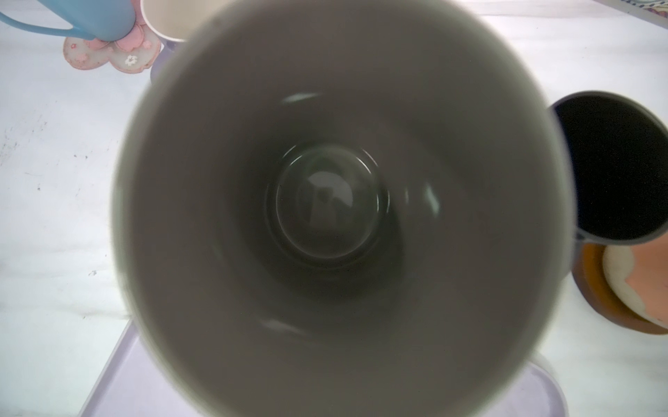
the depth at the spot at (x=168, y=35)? 199mm
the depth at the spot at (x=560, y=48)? 276mm
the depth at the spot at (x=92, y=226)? 248mm
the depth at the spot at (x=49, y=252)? 244mm
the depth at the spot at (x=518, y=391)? 210mm
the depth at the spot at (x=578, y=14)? 284mm
